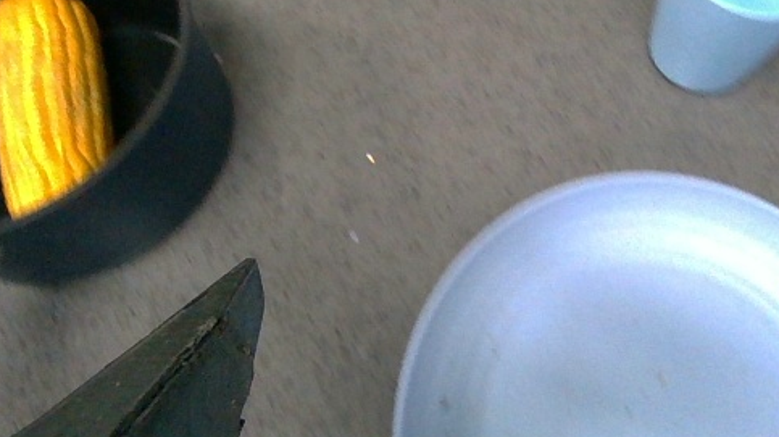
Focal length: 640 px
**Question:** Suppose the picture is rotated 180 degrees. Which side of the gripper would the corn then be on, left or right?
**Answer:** Right.

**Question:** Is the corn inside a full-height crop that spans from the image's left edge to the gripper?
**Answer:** Yes.

